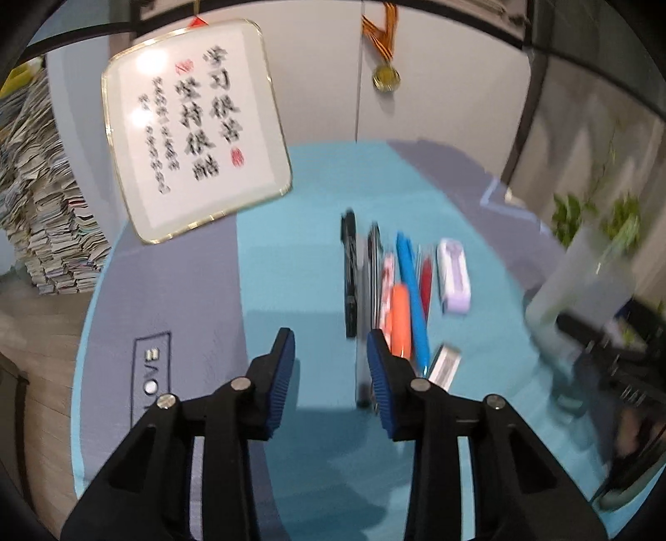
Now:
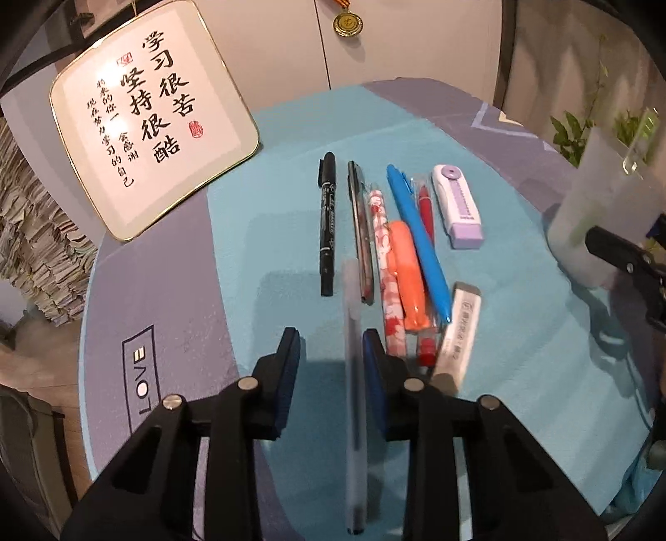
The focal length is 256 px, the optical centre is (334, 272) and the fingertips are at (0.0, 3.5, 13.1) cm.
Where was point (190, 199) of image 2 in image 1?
[218, 222]
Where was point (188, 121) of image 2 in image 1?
[232, 148]
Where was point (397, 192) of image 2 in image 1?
[401, 257]
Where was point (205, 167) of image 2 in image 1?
[238, 196]
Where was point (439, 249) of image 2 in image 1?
[431, 314]
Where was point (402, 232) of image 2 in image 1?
[404, 296]
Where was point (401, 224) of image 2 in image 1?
[404, 289]
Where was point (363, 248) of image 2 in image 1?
[374, 305]
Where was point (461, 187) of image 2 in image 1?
[460, 261]
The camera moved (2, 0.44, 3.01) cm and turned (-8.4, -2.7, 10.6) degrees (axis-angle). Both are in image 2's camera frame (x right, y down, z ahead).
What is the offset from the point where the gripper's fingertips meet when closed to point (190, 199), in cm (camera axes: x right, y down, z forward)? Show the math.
In image 1: (218, 222)
Lens distortion: too large to triangulate
Depth by eye ≈ 21.9 cm
Right of the camera ≈ -14.4 cm
Down from the camera ≈ -7.2 cm
Offset = (right, down, depth) - fingertips = (-14.4, -7.2, 21.9) - (0.0, 3.5, 13.1) = (-14.4, -10.7, 8.8) cm
Is that point where the fingertips would close? no
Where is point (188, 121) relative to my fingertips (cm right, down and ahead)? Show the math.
In image 1: (232, 148)
Lens distortion: too large to triangulate
Depth by eye ≈ 19.0 cm
Right of the camera ≈ -14.4 cm
Down from the camera ≈ -14.9 cm
Offset = (right, down, depth) - fingertips = (-14.4, -14.9, 19.0) - (0.0, 3.5, 13.1) = (-14.4, -18.4, 5.9) cm
Is that point where the fingertips would close? no
